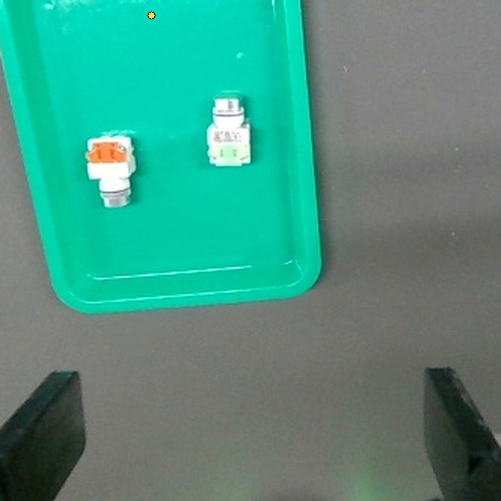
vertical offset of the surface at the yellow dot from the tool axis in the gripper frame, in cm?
18.4 cm up
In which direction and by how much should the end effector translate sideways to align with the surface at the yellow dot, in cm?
11.7 cm left
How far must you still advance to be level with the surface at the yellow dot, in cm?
37.6 cm
